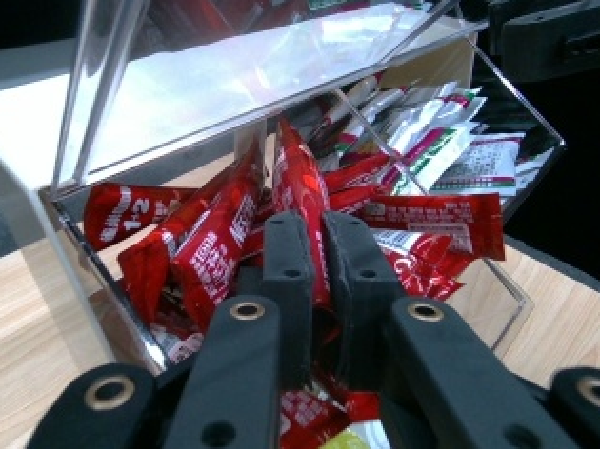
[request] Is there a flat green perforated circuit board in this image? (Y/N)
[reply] N
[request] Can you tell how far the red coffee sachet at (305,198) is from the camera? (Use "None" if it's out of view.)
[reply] 5.2in
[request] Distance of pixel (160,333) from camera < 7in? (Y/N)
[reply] Y
